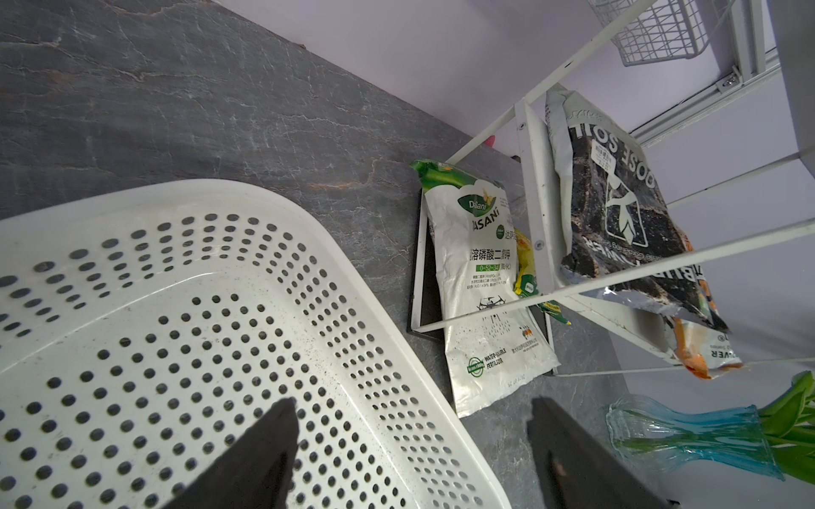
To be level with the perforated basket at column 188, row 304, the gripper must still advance 0.107 m.
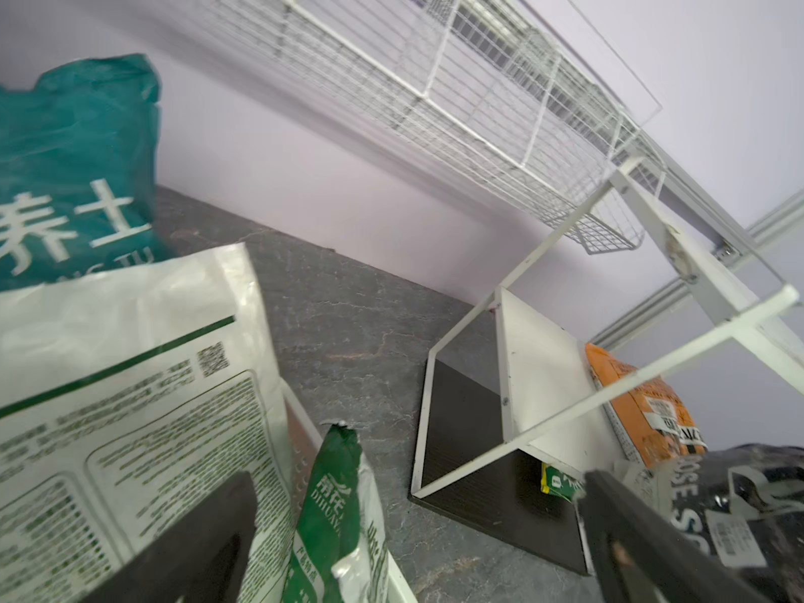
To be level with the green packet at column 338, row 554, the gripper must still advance 0.025 m.
